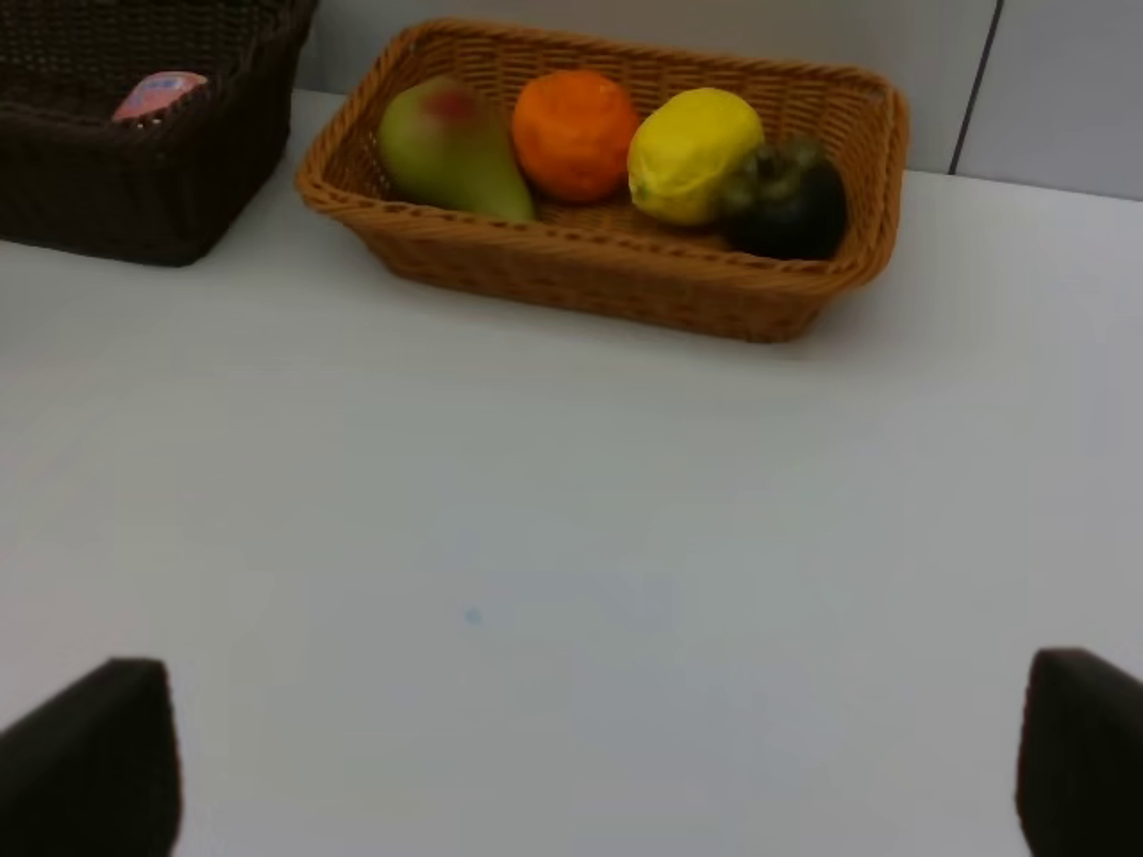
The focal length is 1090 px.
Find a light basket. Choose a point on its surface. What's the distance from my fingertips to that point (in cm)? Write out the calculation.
Where the fingertips would meet: pixel (599, 703), depth ~ 12.0 cm
Light basket: pixel (608, 286), depth ~ 53.4 cm
Forward = object depth - fingertip depth = 53.4 - 12.0 = 41.4 cm
Right of the fingertips ~ 1.3 cm
Down from the fingertips ~ -10.2 cm
Distance = sqrt(forward**2 + right**2 + down**2) = sqrt(41.4**2 + 1.3**2 + (-10.2)**2) = 42.7 cm
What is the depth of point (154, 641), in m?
0.431
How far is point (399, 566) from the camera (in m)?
0.458
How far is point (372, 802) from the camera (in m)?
0.390
